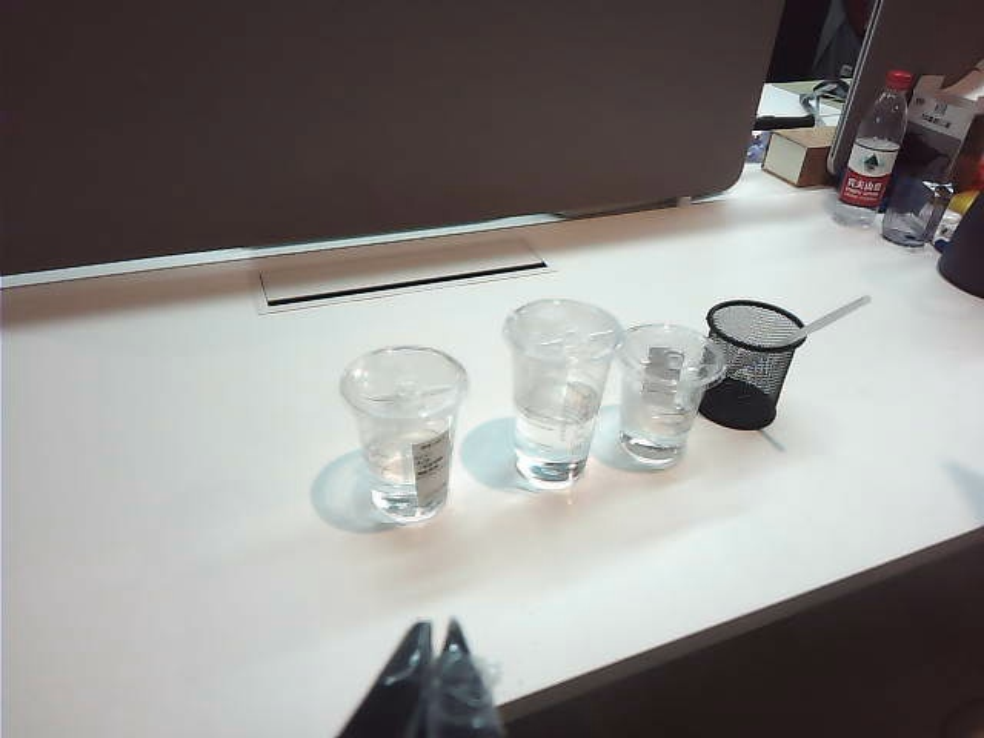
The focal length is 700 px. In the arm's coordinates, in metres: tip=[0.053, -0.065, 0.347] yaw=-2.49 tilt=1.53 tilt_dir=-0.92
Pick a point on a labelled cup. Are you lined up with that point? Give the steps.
Labelled cup: at (405, 391)
Going straight down, the gripper lands: below the picture
Error right in the picture ≈ -0.066 m
Error up in the picture ≈ 0.371 m
Picture right, in the arm's axes = (cos(yaw), sin(yaw)) = (cos(-2.49), sin(-2.49)) = (-0.795, -0.606)
Picture up, in the arm's axes = (-sin(yaw), cos(yaw)) = (0.606, -0.795)
Move = error right × picture right + error up × picture up = -0.066 × (-0.795, -0.606) + 0.371 × (0.606, -0.795) = (0.277, -0.255) m
New position = tip + move = (0.053, -0.065) + (0.277, -0.255) = (0.330, -0.320) m
Length of the move = √(0.277² + (-0.255)²) = 0.377 m
Lined up (within 0.02 m)? 0.377 ≥ 0.02, so no
